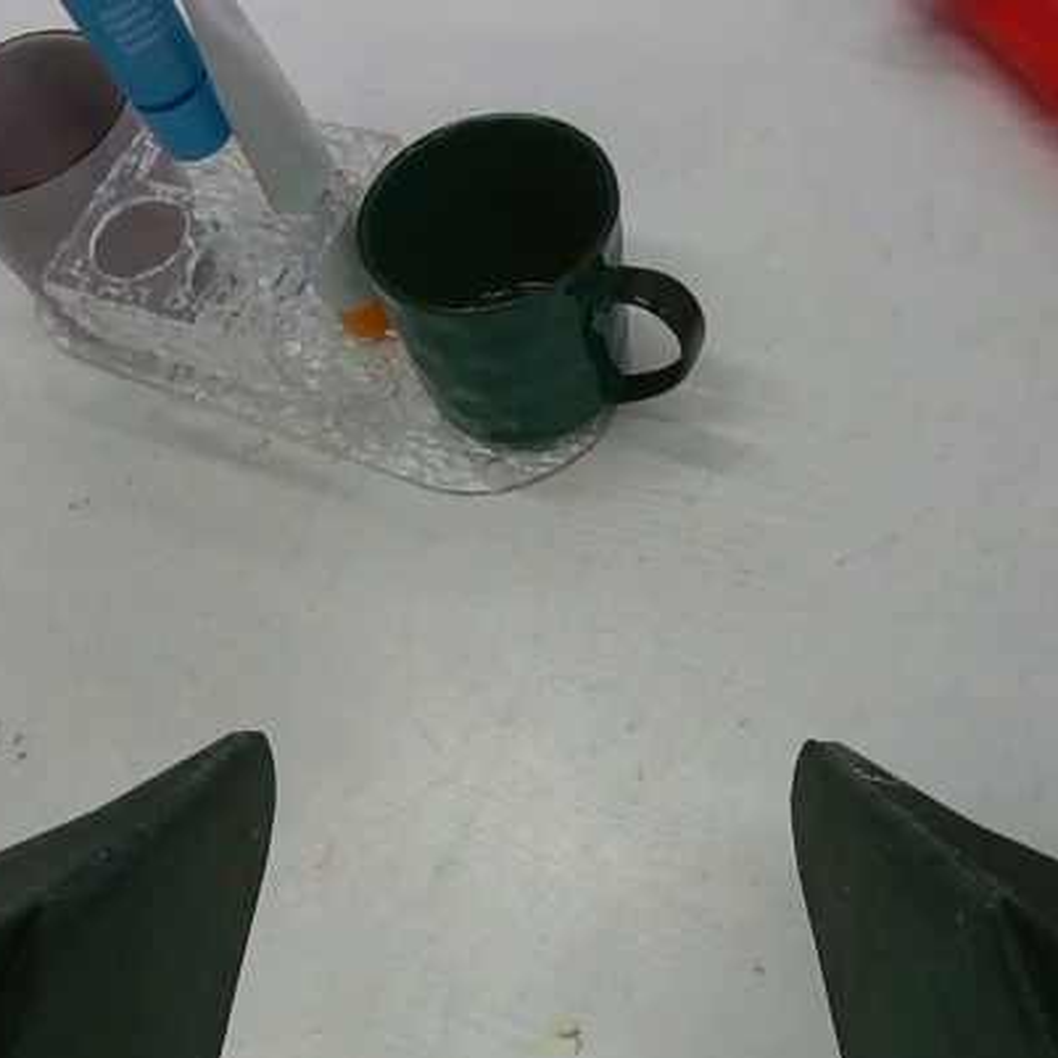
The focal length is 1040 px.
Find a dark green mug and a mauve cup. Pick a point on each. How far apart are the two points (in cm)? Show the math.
Dark green mug: pixel (492, 236), depth ≈ 39.6 cm
Mauve cup: pixel (30, 125), depth ≈ 43.9 cm
Difference across the image ≈ 21.0 cm
Depth difference = 43.9 - 39.6 = 4.3 cm
Total distance = √(difference across the image² + depth difference²) = √(21.0² + 4.3²) = 21.4 cm
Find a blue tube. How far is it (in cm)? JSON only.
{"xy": [141, 38], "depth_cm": 32.0}
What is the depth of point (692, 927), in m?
0.327
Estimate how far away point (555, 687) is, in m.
0.367
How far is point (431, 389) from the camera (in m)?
0.386
